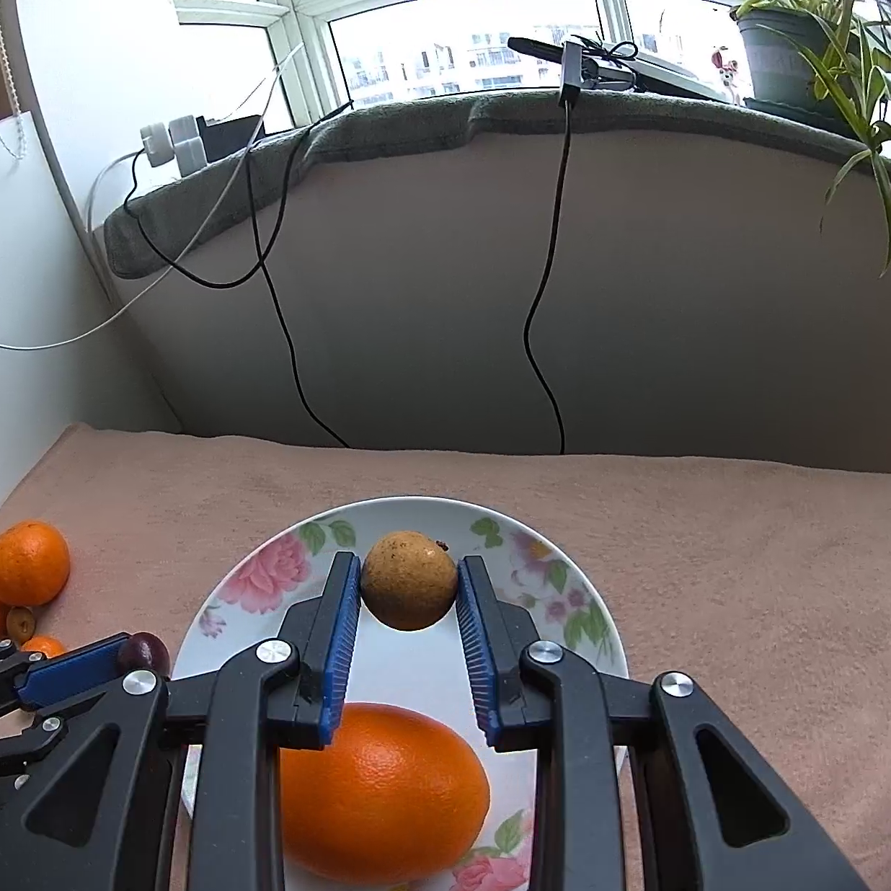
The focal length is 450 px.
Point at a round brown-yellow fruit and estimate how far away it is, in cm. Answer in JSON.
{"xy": [409, 590], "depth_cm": 10.6}
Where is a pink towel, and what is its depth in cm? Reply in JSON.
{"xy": [761, 577], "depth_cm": 15.4}
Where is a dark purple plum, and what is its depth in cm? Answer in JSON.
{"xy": [145, 651], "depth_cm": 13.3}
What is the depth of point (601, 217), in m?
0.253
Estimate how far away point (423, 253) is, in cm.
31.0
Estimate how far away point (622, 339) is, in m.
0.309
